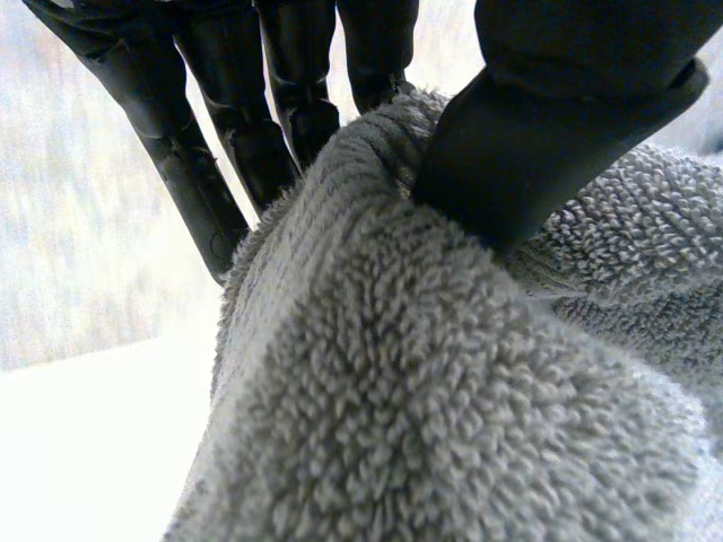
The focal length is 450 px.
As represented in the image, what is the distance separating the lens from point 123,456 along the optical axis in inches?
16.46

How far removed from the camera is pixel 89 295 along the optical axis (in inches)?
23.51

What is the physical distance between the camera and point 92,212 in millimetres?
581

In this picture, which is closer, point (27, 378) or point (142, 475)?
point (142, 475)

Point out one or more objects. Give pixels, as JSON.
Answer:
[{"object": "towel", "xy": [429, 395]}]

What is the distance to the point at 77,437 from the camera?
17.48 inches

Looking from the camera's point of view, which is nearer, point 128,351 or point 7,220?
point 7,220

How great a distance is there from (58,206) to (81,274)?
9.3cm

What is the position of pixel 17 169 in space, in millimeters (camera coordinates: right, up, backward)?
(-423, 129, -538)

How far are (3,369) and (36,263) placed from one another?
0.145 m

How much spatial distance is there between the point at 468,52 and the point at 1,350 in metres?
0.854

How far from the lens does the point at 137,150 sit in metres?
0.592

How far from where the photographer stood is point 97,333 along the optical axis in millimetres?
610

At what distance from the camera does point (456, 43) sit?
781 mm

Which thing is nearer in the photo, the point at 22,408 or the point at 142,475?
the point at 142,475

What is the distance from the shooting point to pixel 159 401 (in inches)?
19.67

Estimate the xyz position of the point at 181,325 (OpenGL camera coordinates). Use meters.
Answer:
(-0.270, -0.076, -0.658)

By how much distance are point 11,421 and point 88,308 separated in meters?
0.167
